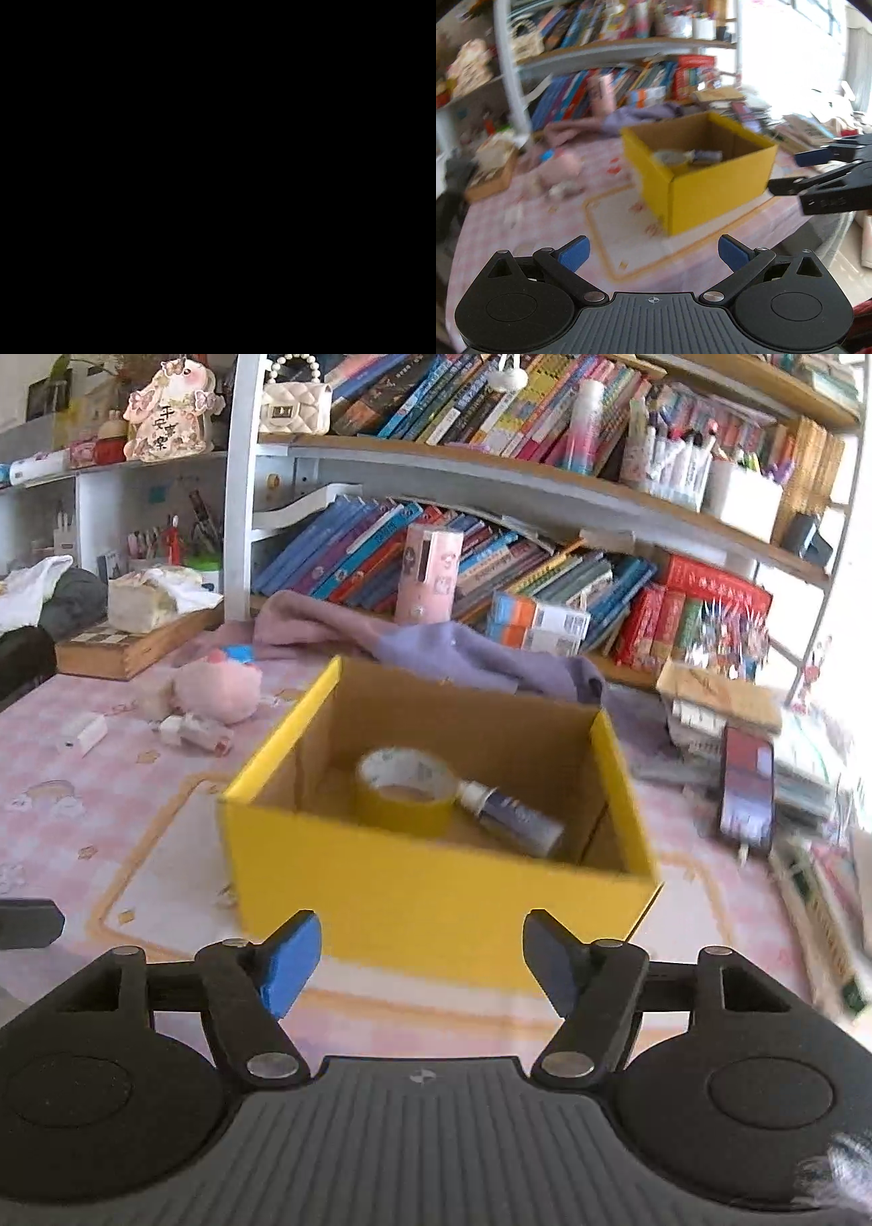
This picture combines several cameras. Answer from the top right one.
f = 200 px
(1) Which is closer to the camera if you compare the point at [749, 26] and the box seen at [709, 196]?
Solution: The box seen at [709, 196]
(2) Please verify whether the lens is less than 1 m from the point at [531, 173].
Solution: Yes
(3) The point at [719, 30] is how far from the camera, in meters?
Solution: Approximately 0.665 m
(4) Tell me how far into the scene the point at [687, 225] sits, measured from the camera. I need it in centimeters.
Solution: Approximately 33.2 cm
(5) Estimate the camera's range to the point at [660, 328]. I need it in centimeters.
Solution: Approximately 4.7 cm
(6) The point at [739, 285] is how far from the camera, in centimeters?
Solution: Approximately 6.5 cm
